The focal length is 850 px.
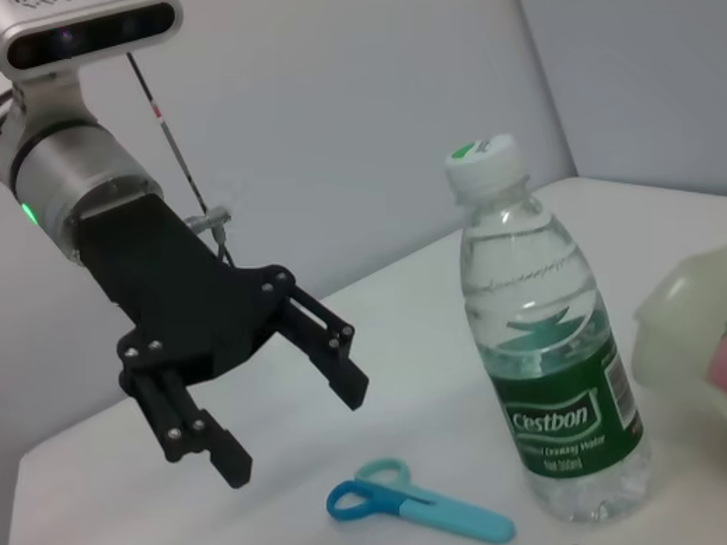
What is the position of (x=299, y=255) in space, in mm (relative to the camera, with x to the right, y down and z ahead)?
(-64, -17, 847)

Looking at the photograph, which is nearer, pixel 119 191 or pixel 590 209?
pixel 119 191

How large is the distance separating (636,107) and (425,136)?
0.208 m

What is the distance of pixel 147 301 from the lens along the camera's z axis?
1.217 feet

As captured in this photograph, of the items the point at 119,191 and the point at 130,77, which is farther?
the point at 130,77

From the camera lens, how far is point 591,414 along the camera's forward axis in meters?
0.363

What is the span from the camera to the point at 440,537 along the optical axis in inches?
16.58

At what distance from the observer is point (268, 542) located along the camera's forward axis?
18.84 inches

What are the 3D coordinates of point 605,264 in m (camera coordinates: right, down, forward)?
(0.186, -0.006, 0.647)

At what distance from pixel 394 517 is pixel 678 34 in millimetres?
436

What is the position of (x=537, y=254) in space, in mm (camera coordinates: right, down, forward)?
(73, -8, 353)

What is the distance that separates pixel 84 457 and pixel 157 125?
296 millimetres

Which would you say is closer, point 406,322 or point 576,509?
point 576,509

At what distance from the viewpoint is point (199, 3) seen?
30.04 inches

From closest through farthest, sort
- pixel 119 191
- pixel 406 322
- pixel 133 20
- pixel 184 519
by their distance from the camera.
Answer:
pixel 133 20 < pixel 119 191 < pixel 184 519 < pixel 406 322

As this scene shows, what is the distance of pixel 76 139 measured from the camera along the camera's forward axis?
40.8 centimetres

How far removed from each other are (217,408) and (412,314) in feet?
0.577

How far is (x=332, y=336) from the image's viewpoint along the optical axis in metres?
0.405

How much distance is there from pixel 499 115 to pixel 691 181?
0.717ft

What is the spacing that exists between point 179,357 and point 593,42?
21.42 inches

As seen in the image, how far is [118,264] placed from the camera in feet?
1.247

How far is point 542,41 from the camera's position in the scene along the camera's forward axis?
829 mm

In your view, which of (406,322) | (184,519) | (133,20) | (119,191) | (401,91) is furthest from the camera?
(401,91)
